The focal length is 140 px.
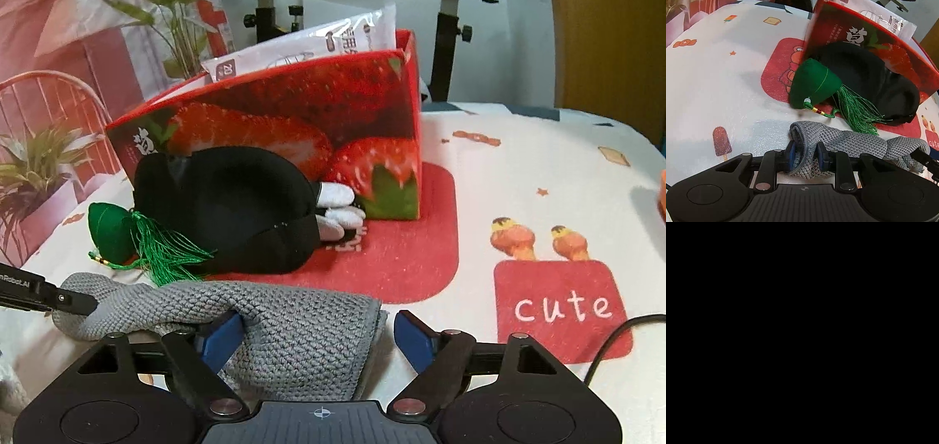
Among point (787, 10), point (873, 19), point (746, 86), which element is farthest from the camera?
point (787, 10)

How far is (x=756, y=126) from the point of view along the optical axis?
16.8cm

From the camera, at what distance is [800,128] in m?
0.14

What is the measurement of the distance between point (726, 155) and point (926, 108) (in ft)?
1.70

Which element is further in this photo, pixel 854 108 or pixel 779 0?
pixel 779 0

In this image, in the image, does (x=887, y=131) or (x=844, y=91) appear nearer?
(x=844, y=91)

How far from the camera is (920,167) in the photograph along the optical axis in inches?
6.25

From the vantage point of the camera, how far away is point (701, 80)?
6.87 inches

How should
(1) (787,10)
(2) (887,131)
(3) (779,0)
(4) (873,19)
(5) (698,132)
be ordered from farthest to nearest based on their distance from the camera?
(3) (779,0), (1) (787,10), (4) (873,19), (2) (887,131), (5) (698,132)

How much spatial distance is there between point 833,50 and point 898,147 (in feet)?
0.52

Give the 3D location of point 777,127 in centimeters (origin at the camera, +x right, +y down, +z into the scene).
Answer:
(-3.2, 2.0, 17.5)

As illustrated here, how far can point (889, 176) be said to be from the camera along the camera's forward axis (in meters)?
0.06

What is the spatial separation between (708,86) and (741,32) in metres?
0.16

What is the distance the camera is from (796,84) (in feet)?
0.55

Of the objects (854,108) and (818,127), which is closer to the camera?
(818,127)

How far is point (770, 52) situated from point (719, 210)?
25.0 centimetres

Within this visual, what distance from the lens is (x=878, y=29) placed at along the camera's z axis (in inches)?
5.99

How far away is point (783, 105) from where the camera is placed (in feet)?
0.64

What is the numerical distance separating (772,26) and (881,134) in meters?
0.33

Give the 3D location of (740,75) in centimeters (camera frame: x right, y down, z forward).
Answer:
(-9.4, -5.3, 19.9)

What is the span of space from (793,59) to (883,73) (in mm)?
155

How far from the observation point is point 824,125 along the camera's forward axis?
0.15m

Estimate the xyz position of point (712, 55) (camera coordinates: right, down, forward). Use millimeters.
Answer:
(-160, -98, 202)
